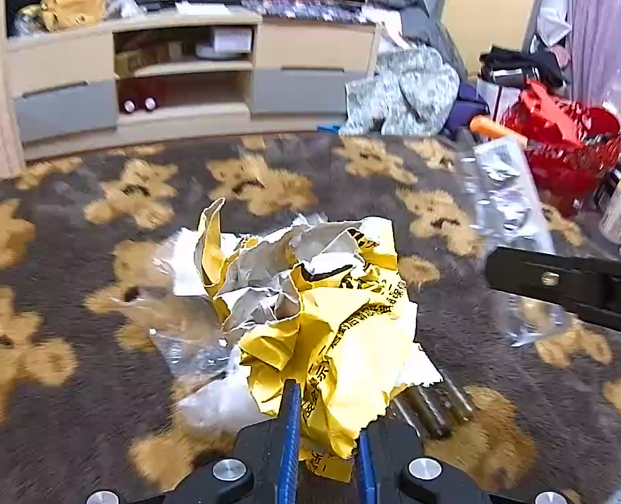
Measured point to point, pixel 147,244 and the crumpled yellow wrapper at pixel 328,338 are 0.278 m apart.
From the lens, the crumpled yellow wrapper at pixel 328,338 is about 0.113 m away.
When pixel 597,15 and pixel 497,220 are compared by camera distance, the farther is pixel 597,15.
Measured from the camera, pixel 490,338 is 0.300 m away.
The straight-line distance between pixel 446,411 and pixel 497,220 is 0.134 m.
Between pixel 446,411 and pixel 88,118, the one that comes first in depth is pixel 446,411.
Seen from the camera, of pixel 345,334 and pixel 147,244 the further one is pixel 147,244.
